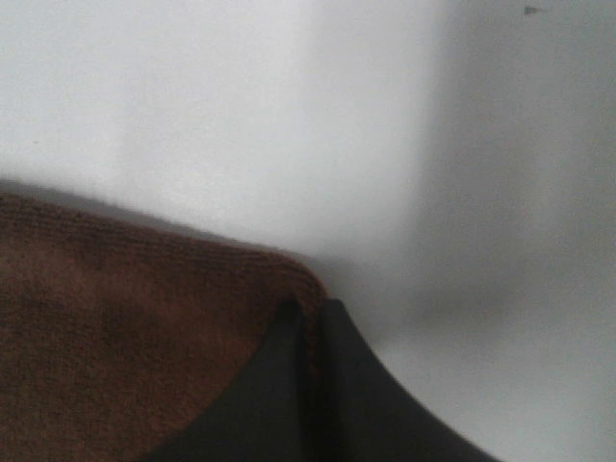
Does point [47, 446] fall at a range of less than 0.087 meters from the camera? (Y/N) N
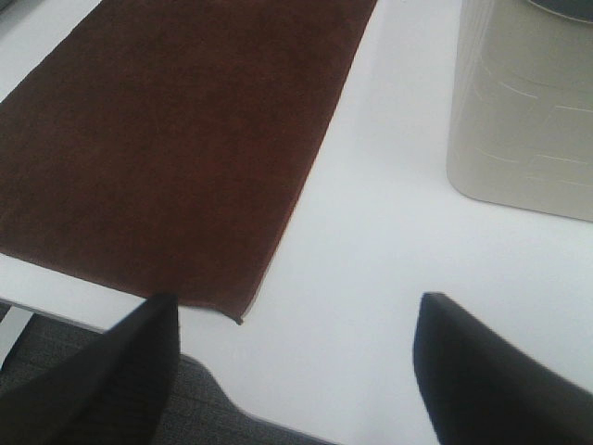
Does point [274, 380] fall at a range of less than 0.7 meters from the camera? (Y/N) Y
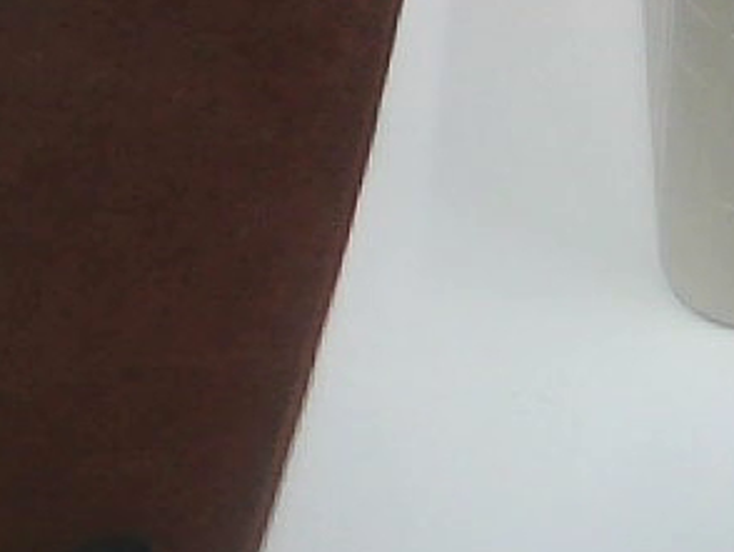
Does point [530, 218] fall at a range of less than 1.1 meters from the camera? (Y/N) Y
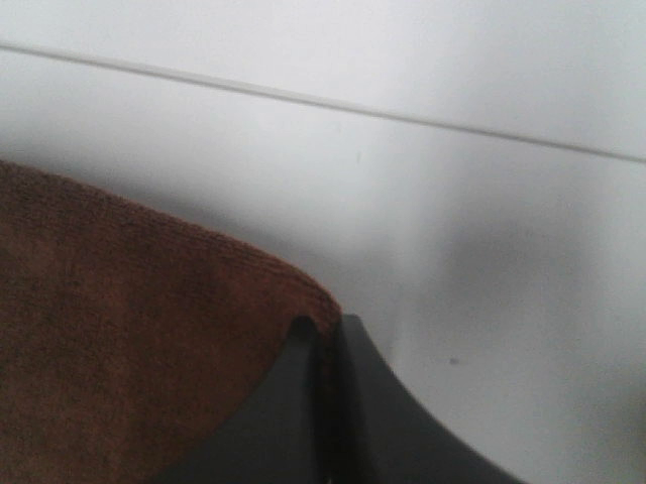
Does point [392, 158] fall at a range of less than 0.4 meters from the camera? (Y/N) Y
